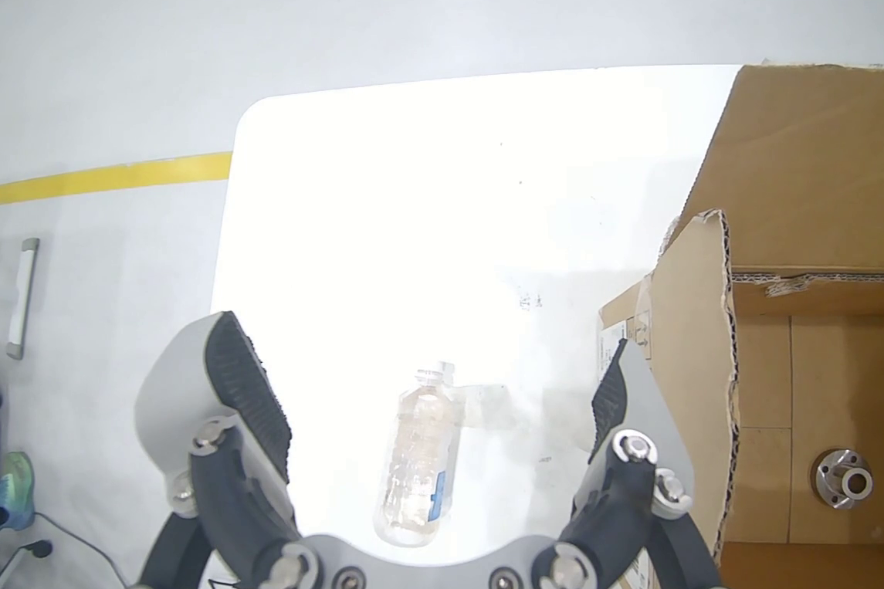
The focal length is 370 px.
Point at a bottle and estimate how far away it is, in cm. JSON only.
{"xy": [408, 512], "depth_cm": 40.4}
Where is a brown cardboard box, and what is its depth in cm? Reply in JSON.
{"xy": [782, 224], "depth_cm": 19.1}
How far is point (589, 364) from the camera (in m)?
0.385
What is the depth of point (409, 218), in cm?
44.1
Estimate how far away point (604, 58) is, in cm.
102.8
